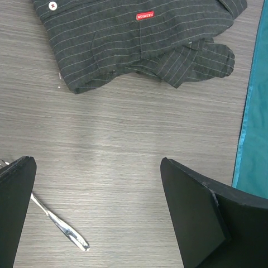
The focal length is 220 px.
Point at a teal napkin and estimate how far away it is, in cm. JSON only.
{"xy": [266, 111], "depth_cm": 40.9}
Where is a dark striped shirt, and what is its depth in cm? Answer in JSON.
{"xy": [157, 44], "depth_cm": 30.3}
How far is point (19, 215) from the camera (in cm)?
12.2
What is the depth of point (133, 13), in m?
0.30
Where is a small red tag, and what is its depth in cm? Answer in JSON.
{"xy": [144, 17], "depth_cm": 30.1}
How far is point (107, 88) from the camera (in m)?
0.35
